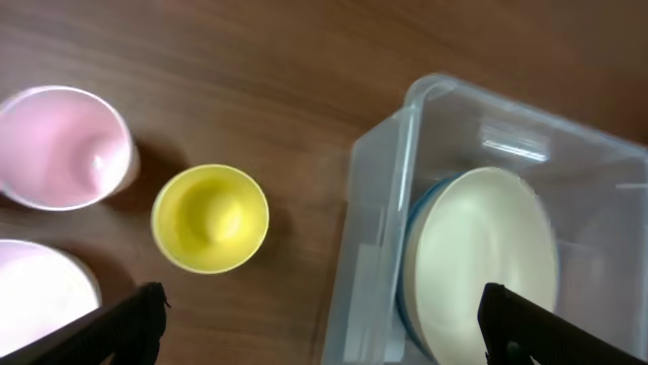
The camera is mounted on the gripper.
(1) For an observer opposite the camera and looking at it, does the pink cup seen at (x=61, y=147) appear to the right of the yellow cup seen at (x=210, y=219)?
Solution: yes
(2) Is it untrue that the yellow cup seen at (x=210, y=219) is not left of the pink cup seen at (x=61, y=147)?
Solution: no
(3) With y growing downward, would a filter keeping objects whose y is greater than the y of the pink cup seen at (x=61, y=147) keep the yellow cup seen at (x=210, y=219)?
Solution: yes
